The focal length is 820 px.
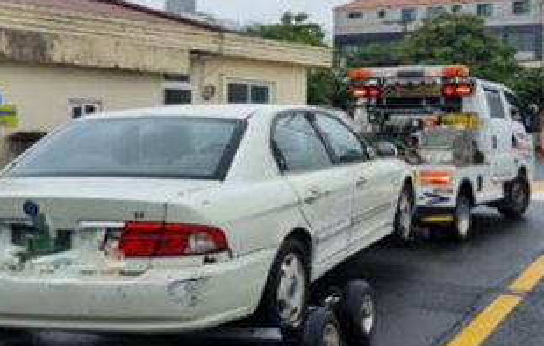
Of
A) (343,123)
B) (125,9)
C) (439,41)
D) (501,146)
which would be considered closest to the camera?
(343,123)

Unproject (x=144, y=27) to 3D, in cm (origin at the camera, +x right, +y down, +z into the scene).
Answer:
(-257, -297, 1669)

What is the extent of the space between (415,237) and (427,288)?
255 cm

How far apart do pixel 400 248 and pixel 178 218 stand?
5199 millimetres

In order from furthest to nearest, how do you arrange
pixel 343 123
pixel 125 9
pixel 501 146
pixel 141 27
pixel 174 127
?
pixel 125 9
pixel 141 27
pixel 501 146
pixel 343 123
pixel 174 127

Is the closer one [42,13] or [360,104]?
[360,104]

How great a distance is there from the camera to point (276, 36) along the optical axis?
40512 millimetres

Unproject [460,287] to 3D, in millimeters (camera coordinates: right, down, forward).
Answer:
(1621, 977, 6955)

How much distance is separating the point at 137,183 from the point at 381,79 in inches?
243

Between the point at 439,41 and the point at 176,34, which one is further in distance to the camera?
the point at 439,41

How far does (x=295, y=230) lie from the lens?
489cm

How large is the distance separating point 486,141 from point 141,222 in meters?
6.61

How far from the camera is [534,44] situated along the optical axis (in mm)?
73654

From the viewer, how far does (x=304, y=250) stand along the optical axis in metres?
5.06

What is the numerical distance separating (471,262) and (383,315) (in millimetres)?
2380

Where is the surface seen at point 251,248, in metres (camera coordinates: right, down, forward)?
(-0.10, 0.40, 4.35)

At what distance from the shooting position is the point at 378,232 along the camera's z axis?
6.74 metres

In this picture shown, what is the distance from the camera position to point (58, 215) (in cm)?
418

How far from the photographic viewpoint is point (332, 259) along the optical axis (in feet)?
18.3

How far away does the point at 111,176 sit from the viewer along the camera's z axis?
4718mm

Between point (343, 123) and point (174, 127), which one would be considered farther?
point (343, 123)

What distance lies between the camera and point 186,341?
5.37 m

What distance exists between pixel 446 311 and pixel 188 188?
2.69 metres
